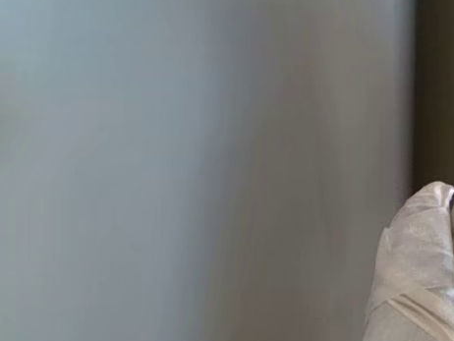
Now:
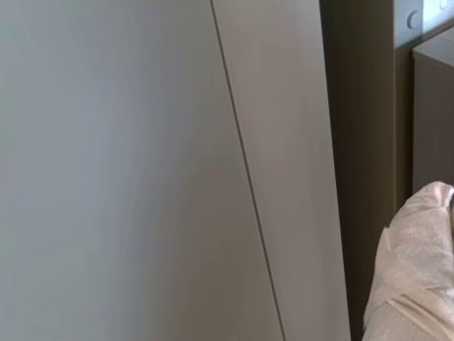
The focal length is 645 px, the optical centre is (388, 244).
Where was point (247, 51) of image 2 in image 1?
[337, 19]
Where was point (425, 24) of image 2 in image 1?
out of view
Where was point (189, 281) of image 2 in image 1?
[264, 234]
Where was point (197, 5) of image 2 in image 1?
out of view
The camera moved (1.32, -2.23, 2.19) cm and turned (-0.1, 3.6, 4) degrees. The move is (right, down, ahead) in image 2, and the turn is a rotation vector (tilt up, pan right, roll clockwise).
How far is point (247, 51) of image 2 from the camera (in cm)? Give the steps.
Same point in image 1: (337, 19)
Lens distortion: small
Corrected for the turn = (337, 19) rotated by (0.1, -3.6, -4) degrees = (280, 22)
Disparity in x = 280 - 247 = 33 px
Pixels from centre = 280 - 388 = -108 px
Depth = (focal length * move right - pixels from centre * move ahead) / disparity = (645 * 1.32 - (-108) * 2.19) / 33 = (851.4 - (-236.52)) / 33 = 1087.92 / 33 = 33.0 cm
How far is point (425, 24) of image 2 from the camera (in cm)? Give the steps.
Same point in image 1: out of view, so can't triangulate
Depth ≈ 39.8 cm
